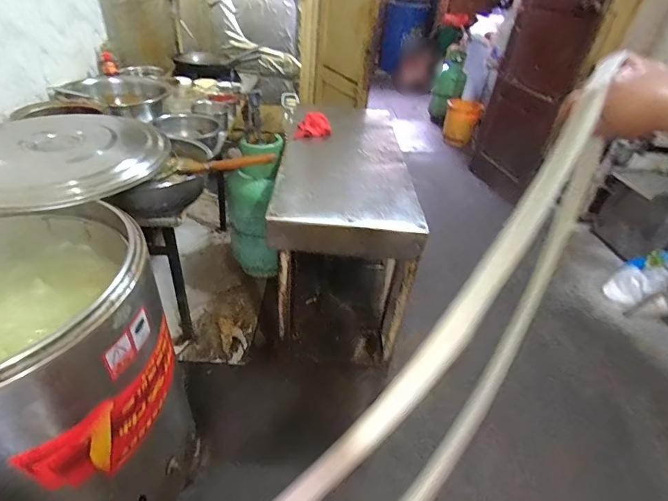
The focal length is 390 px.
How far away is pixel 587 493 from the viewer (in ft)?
3.987

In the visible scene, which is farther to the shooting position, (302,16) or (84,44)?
(302,16)

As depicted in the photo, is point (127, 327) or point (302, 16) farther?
point (302, 16)

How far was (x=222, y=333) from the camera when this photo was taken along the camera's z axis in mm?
1577

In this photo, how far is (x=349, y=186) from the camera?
129.2 cm

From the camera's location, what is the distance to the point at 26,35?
1.187 m

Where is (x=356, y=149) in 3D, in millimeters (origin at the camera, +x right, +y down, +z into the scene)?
(86, -402, 1556)

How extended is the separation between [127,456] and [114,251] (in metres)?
0.429

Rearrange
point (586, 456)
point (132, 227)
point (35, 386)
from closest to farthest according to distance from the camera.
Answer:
point (35, 386) → point (132, 227) → point (586, 456)

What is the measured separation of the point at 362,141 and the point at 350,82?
103.5 cm

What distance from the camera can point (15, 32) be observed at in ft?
3.761

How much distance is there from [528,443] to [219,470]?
1.073m

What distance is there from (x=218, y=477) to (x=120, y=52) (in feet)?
6.080

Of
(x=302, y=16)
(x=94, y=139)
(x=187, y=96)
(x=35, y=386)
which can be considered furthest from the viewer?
(x=302, y=16)

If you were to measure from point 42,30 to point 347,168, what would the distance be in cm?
110.8

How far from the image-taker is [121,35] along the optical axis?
5.839 feet

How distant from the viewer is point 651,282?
5.767 feet

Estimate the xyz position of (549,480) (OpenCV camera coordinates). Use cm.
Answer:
(69.5, 74.6, 129.0)

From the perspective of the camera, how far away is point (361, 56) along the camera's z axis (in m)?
2.300

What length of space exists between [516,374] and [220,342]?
3.810 feet

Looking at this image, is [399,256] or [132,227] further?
[399,256]

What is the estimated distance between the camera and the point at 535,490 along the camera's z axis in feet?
3.983

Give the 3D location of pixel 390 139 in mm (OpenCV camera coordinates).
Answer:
(235, -466, 1637)
